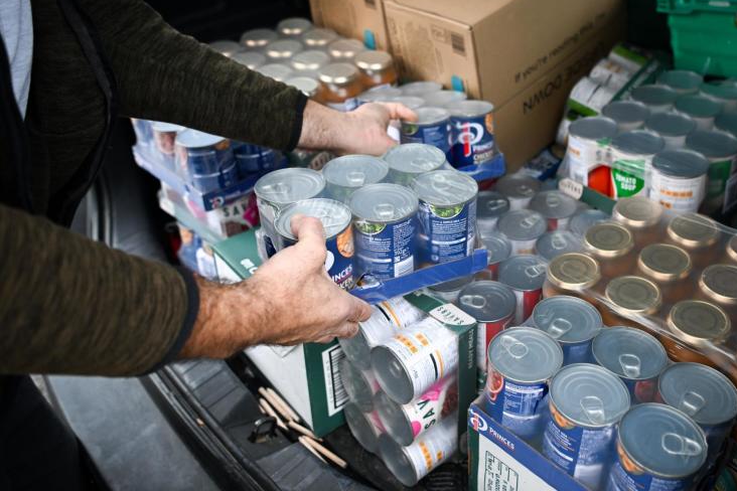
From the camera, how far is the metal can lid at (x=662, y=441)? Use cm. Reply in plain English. From the lens, the metal can lid at (x=662, y=441) is about 77.7cm away.
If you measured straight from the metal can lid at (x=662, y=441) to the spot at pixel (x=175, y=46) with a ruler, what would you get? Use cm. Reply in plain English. In the real scene, the metal can lid at (x=662, y=441) and the spot at pixel (x=175, y=46) are separated by 59.4cm, point to point.
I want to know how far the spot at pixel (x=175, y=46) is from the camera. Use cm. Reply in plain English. The spot at pixel (x=175, y=46) appears at a camera distance of 96.0cm.
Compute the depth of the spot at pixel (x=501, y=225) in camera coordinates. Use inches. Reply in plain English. In camera coordinates, the spot at pixel (x=501, y=225) has a depth of 44.6in.
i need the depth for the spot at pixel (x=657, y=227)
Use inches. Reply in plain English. The spot at pixel (x=657, y=227) lies at roughly 41.3in from the camera.
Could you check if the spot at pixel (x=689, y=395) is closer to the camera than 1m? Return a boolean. True
